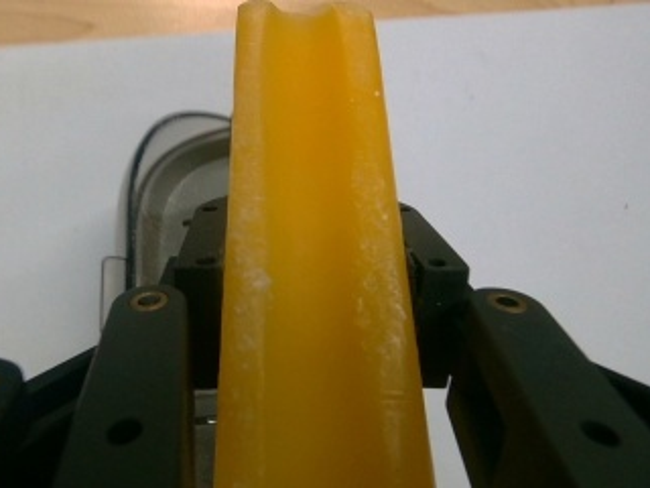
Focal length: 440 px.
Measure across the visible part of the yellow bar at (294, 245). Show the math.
Real span ≈ 3.1 cm
Edges: (226, 245), (401, 245)
Span in the image = 401 − 226 = 175 px
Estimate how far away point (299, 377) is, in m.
0.07
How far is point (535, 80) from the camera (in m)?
0.24
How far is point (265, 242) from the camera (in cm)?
7.8
